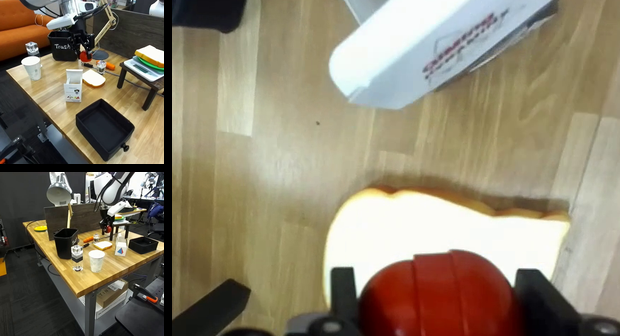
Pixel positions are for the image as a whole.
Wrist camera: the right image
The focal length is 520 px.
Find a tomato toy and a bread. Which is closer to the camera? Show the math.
Tomato toy: at (444, 326), depth ≈ 13.9 cm
Bread: at (430, 226), depth ≈ 29.4 cm
Comparison: 13.9 < 29.4
Closer to the camera: tomato toy
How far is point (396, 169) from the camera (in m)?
0.311
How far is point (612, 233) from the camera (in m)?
0.284
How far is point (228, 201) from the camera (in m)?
0.354
